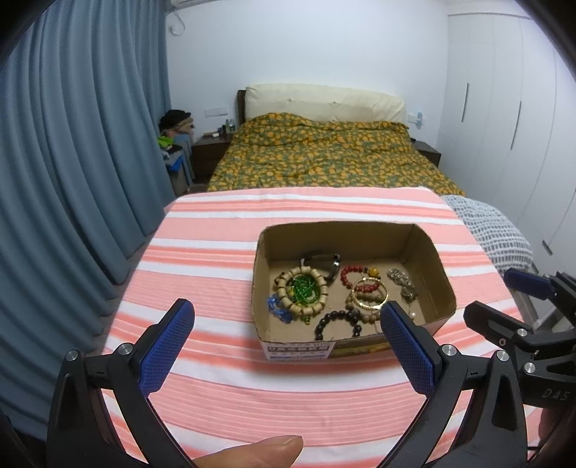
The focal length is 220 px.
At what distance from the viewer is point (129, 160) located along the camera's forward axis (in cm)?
123.8

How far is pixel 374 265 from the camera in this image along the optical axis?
407 millimetres

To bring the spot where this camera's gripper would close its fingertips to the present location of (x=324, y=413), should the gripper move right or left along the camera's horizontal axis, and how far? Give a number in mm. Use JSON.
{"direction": "right", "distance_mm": 51}

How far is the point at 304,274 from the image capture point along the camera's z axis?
36.8 centimetres

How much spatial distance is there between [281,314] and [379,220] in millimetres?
356

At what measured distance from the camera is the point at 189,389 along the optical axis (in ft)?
0.79

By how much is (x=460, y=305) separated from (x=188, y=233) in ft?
2.05

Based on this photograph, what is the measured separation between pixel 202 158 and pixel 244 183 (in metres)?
1.17

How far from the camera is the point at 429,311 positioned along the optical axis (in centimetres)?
30.7

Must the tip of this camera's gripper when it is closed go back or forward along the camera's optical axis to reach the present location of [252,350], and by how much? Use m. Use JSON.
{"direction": "forward", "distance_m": 0.165}

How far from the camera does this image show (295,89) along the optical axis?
177.5 centimetres

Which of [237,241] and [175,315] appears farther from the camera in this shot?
[237,241]

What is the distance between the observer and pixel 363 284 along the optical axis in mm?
375

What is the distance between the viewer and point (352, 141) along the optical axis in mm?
1763

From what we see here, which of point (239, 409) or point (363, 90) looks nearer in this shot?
point (239, 409)

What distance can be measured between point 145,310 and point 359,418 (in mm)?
391

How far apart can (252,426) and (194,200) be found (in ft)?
1.90

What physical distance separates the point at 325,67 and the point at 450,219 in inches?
79.49

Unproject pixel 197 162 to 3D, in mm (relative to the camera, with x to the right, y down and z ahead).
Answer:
(-937, -789, 2104)

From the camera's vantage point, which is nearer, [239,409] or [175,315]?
[175,315]

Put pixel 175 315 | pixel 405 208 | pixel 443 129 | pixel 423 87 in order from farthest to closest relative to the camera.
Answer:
pixel 443 129 → pixel 423 87 → pixel 405 208 → pixel 175 315

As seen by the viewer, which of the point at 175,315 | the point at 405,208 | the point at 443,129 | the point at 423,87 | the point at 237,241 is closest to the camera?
the point at 175,315

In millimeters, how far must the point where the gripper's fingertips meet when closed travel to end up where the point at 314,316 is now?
220

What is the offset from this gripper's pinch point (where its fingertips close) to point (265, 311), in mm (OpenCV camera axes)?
(-31, 75, 185)

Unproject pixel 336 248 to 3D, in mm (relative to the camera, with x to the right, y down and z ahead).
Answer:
(91, 19, 397)

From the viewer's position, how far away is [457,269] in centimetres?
39.1

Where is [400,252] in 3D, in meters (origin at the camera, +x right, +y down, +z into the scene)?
(0.233, 0.029, 0.409)
